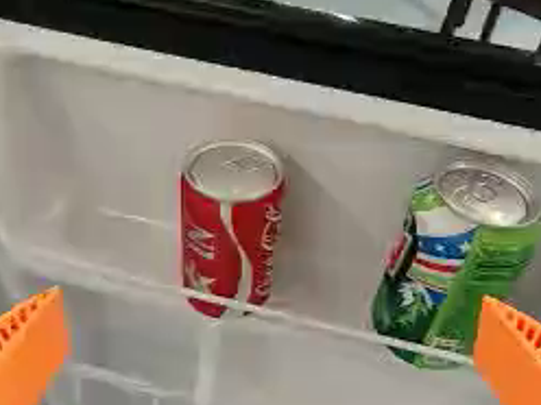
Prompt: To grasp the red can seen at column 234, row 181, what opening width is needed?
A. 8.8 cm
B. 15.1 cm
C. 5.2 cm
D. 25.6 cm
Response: C

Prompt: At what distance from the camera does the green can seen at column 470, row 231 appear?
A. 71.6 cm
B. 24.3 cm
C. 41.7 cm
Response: B

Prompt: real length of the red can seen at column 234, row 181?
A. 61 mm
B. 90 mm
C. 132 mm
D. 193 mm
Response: B

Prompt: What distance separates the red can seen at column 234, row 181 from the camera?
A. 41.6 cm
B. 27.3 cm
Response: B

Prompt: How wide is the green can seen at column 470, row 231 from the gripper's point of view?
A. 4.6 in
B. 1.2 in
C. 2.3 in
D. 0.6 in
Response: C

